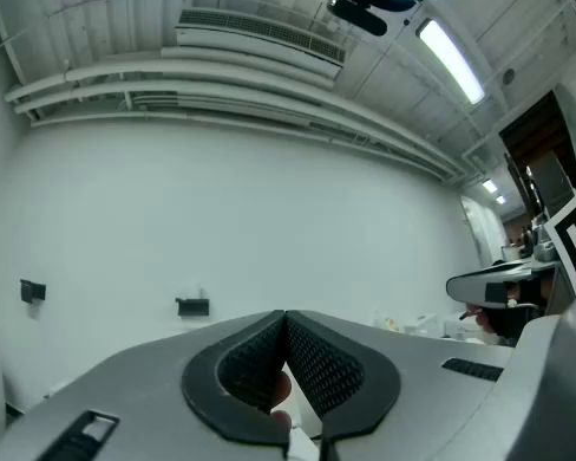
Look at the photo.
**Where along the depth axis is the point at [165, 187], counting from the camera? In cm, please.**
Approximately 104.8 cm.

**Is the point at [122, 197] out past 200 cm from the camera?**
Nope

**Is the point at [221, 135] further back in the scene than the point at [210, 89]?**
Yep

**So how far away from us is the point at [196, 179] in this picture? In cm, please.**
Depth: 114.6 cm.

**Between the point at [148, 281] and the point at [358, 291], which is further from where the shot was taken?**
The point at [358, 291] is the farther one.

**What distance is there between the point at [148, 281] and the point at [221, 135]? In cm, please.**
I'd say 125.1 cm.

